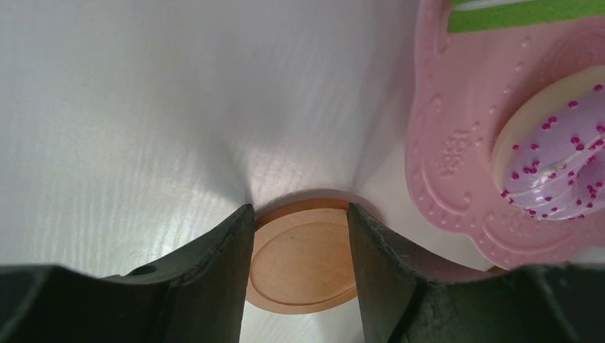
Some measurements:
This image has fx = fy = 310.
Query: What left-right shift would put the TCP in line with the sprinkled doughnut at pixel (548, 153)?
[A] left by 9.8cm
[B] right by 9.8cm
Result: [B]
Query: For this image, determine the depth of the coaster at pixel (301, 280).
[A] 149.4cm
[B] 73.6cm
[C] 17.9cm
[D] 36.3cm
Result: [C]
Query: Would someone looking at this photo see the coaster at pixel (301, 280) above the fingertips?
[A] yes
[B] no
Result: [B]
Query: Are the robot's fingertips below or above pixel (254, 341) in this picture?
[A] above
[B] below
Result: [A]
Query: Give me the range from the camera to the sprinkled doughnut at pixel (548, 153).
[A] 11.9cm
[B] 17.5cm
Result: [A]
